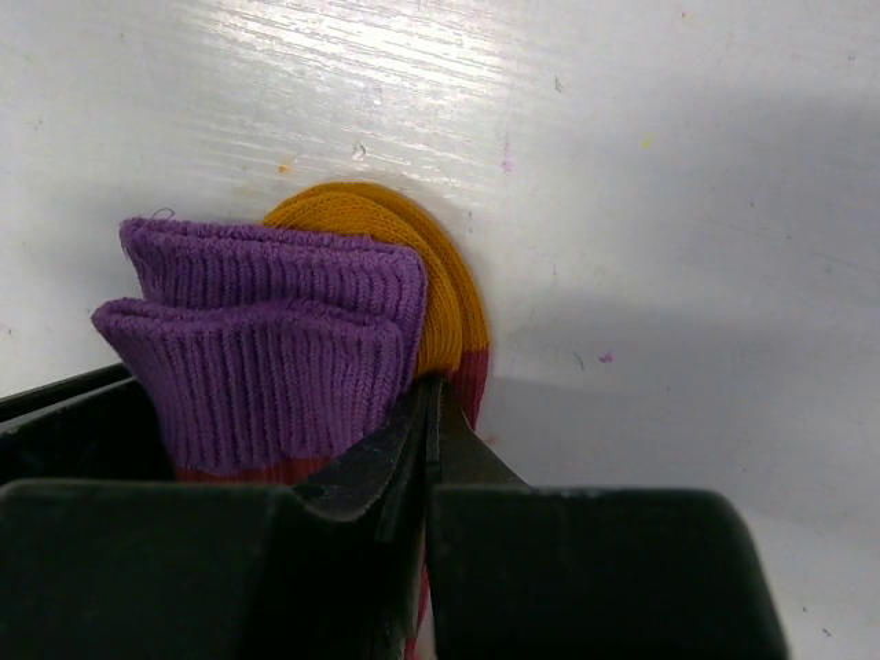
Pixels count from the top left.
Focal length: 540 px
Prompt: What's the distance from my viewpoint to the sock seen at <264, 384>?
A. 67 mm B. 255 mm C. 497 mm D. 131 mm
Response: D

